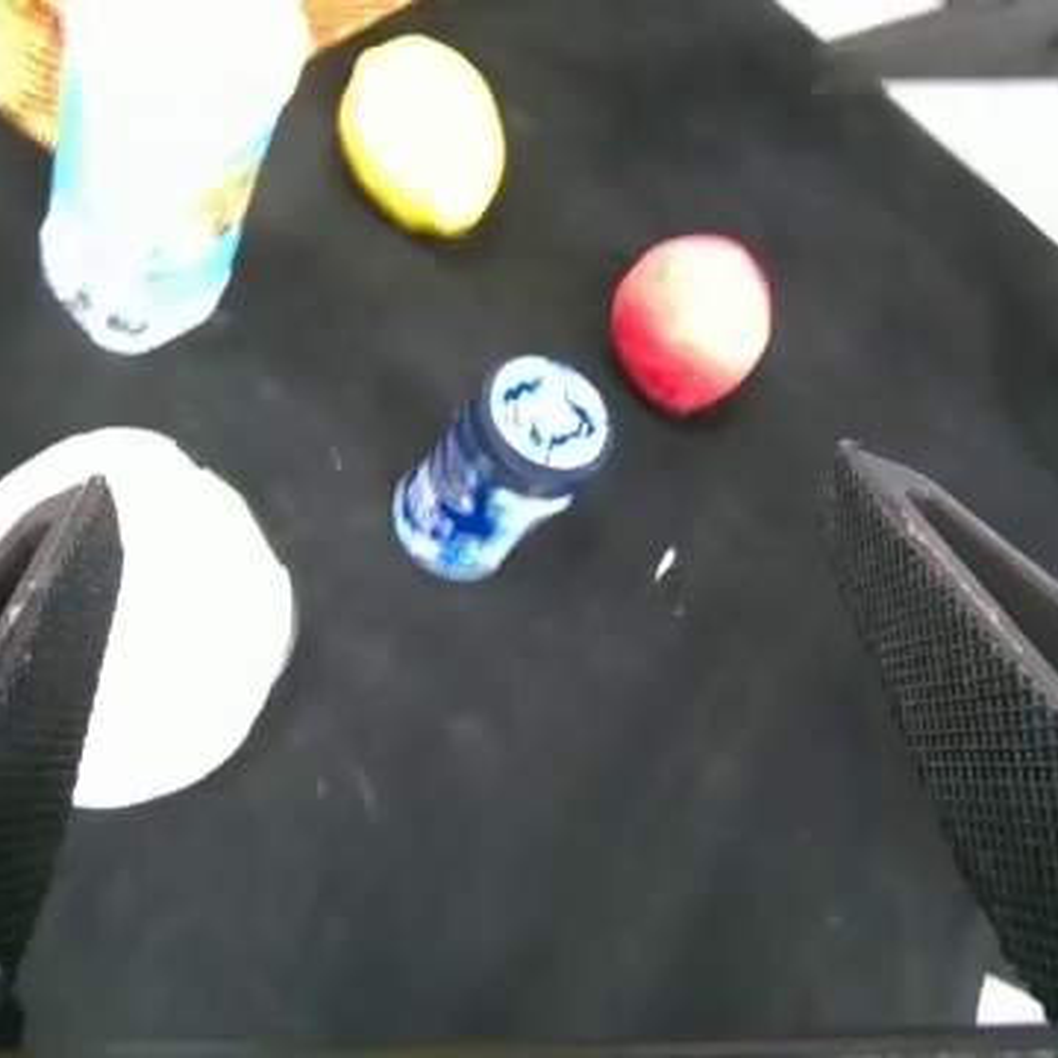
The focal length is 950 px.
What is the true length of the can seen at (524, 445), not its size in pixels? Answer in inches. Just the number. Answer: 3.5
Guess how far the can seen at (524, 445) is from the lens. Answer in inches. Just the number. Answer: 11.5
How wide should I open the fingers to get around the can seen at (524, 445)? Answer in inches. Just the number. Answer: 1.7
